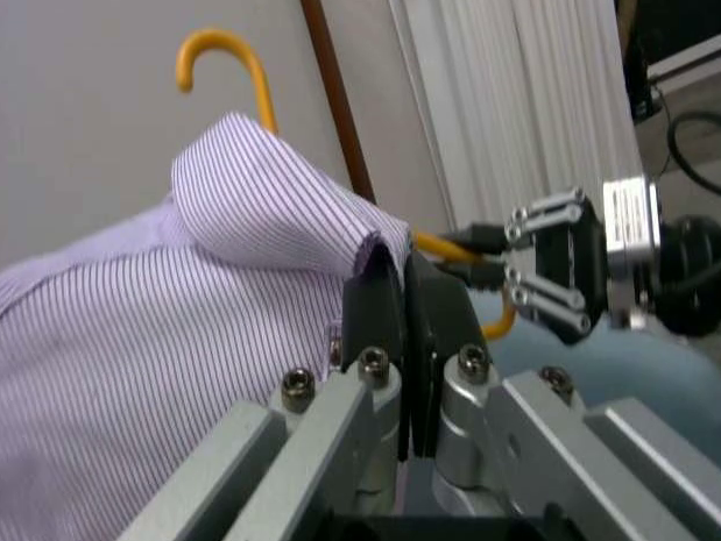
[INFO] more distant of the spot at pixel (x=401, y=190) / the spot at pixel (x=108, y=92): the spot at pixel (x=401, y=190)
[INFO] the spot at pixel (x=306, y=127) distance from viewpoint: 93.8 cm
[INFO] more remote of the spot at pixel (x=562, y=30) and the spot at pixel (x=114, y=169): the spot at pixel (x=562, y=30)
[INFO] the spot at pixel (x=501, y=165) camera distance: 114.4 cm
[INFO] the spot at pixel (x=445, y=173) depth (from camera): 126.2 cm
